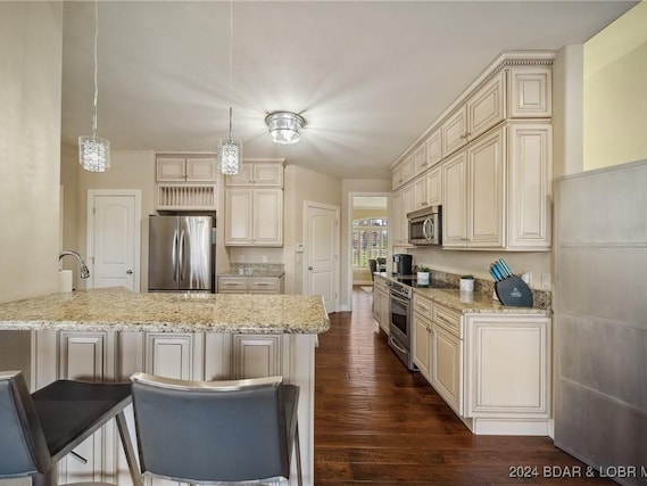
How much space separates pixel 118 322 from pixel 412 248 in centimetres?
404

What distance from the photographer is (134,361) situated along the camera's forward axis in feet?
4.34

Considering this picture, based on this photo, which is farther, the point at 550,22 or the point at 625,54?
the point at 625,54

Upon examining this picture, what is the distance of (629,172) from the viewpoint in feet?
5.48

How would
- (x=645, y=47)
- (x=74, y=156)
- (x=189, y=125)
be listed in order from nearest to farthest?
(x=645, y=47) < (x=189, y=125) < (x=74, y=156)

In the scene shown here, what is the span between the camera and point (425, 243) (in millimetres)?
3417

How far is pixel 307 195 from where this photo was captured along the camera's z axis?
196 inches

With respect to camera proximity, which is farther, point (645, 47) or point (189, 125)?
point (189, 125)

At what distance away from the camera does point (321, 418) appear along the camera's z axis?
2.22 meters

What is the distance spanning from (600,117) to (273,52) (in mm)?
2614

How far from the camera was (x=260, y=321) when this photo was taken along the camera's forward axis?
1.04 metres

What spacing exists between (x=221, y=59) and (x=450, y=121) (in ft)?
7.04

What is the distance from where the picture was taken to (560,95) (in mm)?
2102

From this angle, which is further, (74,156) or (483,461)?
(74,156)

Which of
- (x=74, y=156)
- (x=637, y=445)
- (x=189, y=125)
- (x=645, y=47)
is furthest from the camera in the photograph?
(x=74, y=156)

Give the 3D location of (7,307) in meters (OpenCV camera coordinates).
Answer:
(-1.29, 0.26, 1.13)

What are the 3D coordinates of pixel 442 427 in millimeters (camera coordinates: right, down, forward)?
(849, 1322, 2171)

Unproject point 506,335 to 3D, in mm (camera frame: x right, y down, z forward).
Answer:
(1248, 631, 2099)

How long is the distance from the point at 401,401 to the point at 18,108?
308 centimetres

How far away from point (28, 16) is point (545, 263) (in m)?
3.36

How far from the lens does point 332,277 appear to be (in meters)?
5.59

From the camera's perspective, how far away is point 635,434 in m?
1.63

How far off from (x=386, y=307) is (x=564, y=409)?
2229mm
